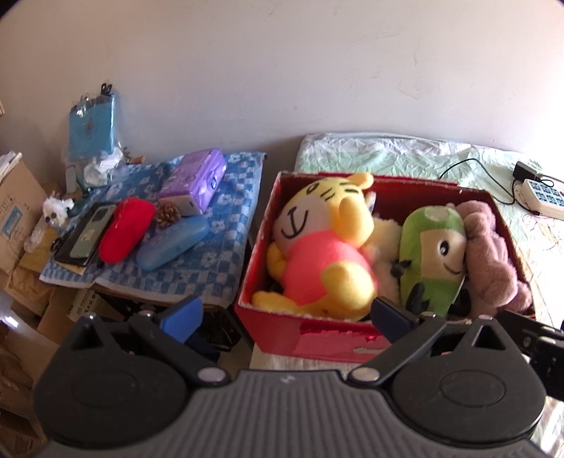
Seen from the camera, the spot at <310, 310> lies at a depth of 22.0 cm.
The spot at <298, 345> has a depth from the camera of 24.6 cm.
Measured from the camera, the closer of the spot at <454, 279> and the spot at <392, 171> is the spot at <454, 279>.
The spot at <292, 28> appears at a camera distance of 45.1 cm.
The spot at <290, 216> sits 27.2 cm from the camera.
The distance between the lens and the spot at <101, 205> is 55.0 cm.
